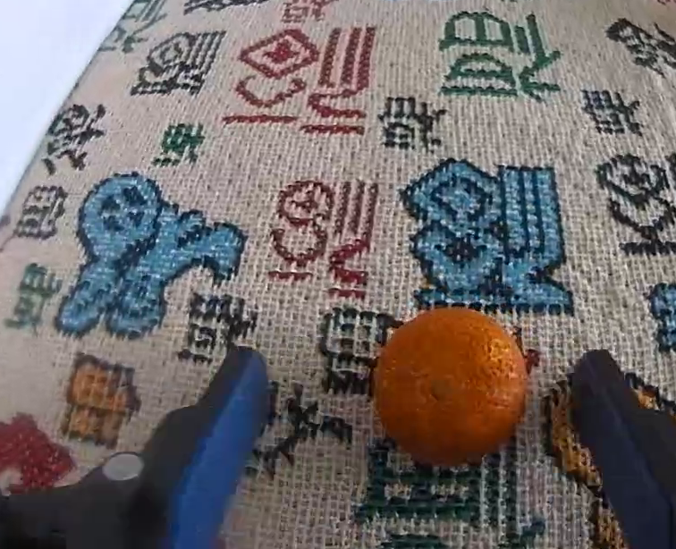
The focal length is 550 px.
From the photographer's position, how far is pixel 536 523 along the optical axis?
0.340 feet

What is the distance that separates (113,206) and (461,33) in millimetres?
141

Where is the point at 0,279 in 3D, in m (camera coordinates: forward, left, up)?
(0.157, 0.111, -0.005)

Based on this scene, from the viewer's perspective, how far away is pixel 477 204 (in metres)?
0.148

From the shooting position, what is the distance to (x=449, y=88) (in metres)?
0.174

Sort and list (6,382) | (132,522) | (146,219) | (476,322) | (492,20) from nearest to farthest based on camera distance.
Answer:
(132,522)
(476,322)
(6,382)
(146,219)
(492,20)

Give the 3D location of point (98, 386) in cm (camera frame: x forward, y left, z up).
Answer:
(13.4, 6.3, -3.0)

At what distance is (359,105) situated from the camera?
0.577ft

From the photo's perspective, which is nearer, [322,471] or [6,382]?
[322,471]

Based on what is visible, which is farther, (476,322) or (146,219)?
(146,219)

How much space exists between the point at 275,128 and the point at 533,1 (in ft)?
0.407

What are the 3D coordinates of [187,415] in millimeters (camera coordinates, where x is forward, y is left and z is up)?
(94, 27, -25)

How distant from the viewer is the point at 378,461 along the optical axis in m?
0.116

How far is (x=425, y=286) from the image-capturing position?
13.7 centimetres

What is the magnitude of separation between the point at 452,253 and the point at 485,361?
0.046m

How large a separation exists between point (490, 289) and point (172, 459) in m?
0.087

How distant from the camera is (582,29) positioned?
7.34 inches

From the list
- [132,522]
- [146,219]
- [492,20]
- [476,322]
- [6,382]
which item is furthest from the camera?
[492,20]

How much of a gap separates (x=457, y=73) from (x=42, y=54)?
15.8cm

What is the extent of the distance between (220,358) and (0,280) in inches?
3.37

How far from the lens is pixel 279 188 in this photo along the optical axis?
160 millimetres

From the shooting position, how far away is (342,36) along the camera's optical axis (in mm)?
199

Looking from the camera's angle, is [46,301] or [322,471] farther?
[46,301]
